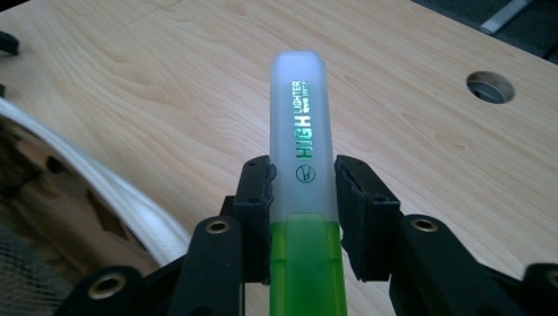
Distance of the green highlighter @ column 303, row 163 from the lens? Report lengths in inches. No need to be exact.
About 3 inches.

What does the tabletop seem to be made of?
Wood or wood-look laminate

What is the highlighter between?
The highlighter is between the two gripper fingers.

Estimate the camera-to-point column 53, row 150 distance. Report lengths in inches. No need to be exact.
About 6 inches.

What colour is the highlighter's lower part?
Bright green

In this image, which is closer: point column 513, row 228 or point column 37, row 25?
Point column 513, row 228.

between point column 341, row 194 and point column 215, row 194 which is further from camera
Point column 215, row 194.

